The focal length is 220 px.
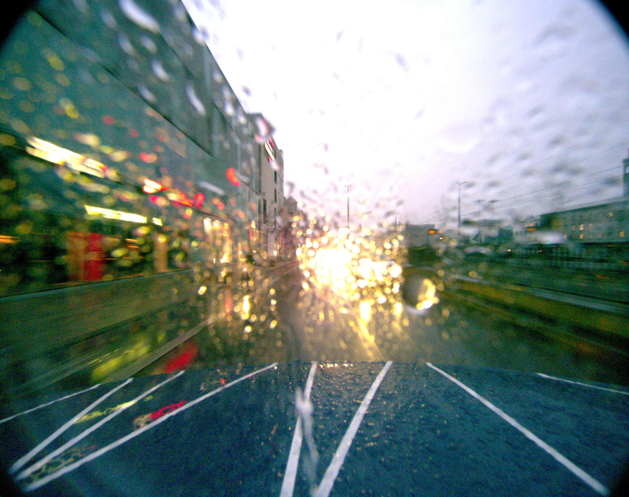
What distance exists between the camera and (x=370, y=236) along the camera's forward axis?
9.34m

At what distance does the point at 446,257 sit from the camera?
774 cm

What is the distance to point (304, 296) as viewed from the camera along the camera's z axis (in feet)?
26.0

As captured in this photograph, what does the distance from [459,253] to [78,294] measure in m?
13.4

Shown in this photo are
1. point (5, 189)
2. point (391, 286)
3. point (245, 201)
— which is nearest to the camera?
point (5, 189)

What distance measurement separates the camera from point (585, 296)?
831cm

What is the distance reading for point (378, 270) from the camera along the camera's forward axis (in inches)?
365

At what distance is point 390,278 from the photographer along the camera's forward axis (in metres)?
9.50

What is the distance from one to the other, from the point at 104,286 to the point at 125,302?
9.98 ft

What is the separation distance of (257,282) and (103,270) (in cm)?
902

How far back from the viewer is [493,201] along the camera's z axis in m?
16.6

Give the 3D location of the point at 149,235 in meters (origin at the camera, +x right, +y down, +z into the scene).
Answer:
(-8.82, -0.82, 11.71)

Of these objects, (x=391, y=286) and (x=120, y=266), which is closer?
(x=391, y=286)

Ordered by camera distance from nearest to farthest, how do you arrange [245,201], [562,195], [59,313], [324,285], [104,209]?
[59,313] → [324,285] → [562,195] → [104,209] → [245,201]

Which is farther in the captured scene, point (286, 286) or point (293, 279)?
point (293, 279)

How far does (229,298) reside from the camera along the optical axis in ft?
26.6

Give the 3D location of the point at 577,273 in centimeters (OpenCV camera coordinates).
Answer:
(1169, 101, 986)

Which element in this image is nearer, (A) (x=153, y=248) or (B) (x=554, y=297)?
(B) (x=554, y=297)

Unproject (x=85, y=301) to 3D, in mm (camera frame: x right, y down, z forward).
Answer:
(-7517, 1636, 7213)

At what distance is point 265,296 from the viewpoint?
8143mm

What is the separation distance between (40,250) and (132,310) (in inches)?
1114

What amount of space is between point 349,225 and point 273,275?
3439 cm

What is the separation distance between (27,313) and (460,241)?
5330 cm
